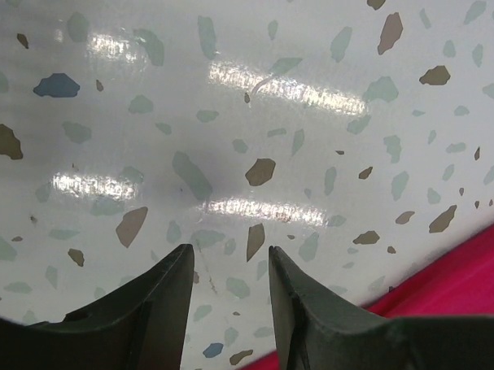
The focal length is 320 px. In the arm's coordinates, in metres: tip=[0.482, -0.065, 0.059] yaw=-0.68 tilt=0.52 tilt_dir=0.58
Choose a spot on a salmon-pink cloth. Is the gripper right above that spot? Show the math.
Salmon-pink cloth: pixel (462, 284)
Spot straight below the gripper: (220, 214)
Offset right in the picture ≈ 0.183 m
Offset up in the picture ≈ -0.067 m
Picture right, in the arm's axes = (cos(yaw), sin(yaw)) = (cos(-0.68), sin(-0.68)) = (0.778, -0.629)
Picture up, in the arm's axes = (-sin(yaw), cos(yaw)) = (0.629, 0.778)
Move = offset right · picture right + offset up · picture up = 0.183 · (0.778, -0.629) + (-0.067) · (0.629, 0.778) = (0.100, -0.167) m
Goal = tip + move = (0.482, -0.065) + (0.100, -0.167) = (0.582, -0.232) m
Distance to move = √(0.100² + (-0.167)²) = 0.195 m
Lined up (within 0.02 m)? 0.195 ≥ 0.02, so no
